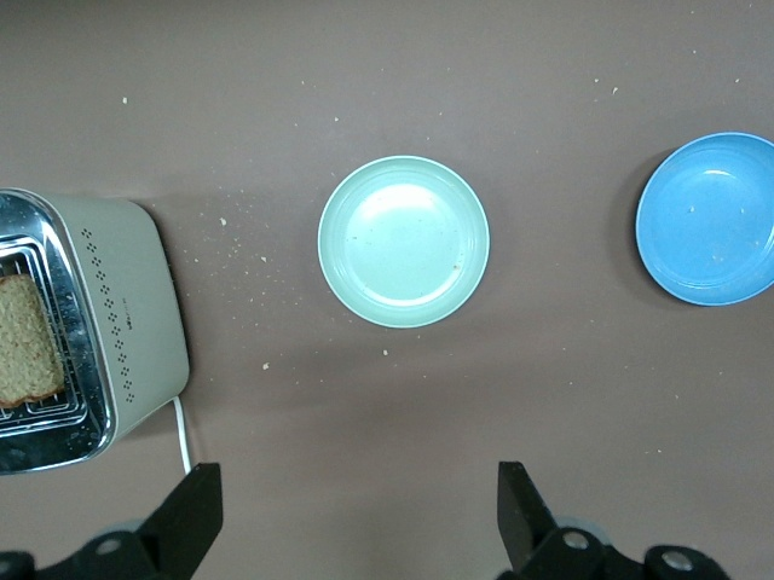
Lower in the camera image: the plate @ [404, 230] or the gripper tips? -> The gripper tips.
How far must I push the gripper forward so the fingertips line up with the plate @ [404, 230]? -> 40.1 centimeters.
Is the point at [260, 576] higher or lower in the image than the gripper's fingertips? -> Lower.
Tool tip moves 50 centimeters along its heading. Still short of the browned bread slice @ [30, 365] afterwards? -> No.
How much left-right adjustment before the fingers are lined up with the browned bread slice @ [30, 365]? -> Left: 30.3 centimeters.
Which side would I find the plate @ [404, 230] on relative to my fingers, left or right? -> Right.
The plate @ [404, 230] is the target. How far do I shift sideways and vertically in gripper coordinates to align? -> Right: 2.6 centimeters and up: 10.4 centimeters.
